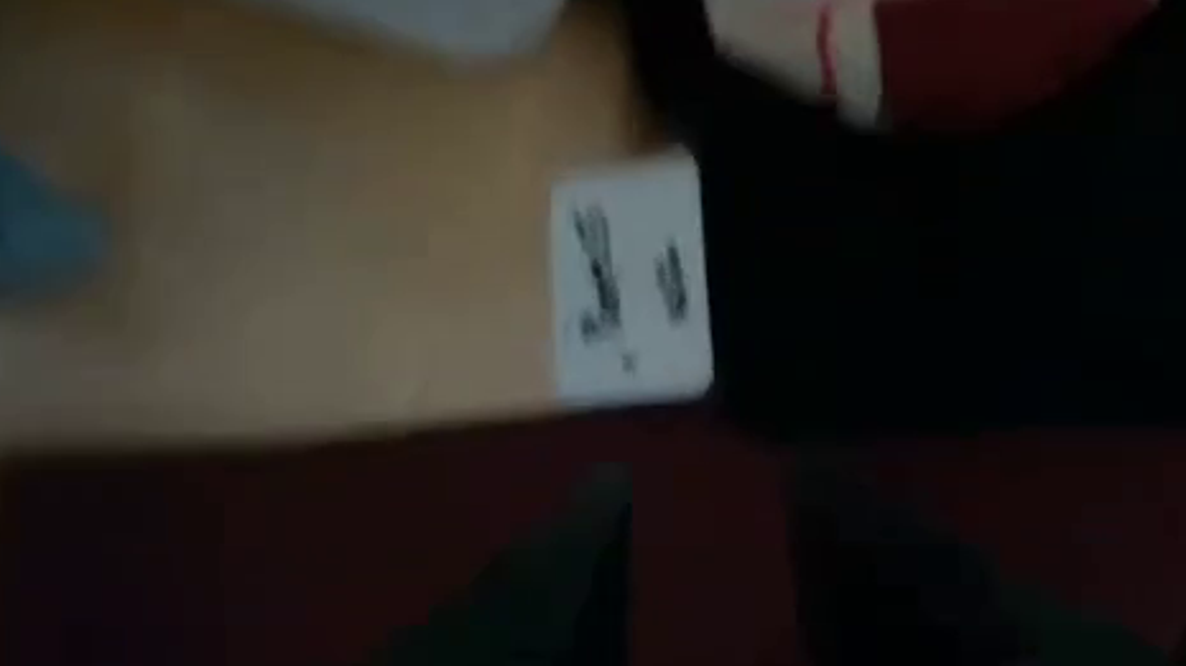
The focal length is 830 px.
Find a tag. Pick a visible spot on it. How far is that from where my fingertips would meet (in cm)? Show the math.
Where the fingertips would meet: at (715, 502), depth ≈ 11.0 cm
Tag: at (628, 248), depth ≈ 17.8 cm
Ahead = object depth − fingertip depth = 17.8 − 11.0 = 6.8 cm
Right of the fingertips ≈ -1.2 cm
Down from the fingertips ≈ -4.3 cm
Total distance = √(ahead² + right² + down²) = √(6.8² + (-1.2)² + (-4.3)²) = 8.1 cm
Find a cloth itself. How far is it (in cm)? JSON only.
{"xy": [187, 562], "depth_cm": 15.8}
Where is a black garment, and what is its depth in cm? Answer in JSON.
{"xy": [1146, 259], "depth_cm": 16.0}
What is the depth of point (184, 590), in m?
0.158
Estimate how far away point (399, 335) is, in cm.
17.3
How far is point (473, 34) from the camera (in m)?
0.184
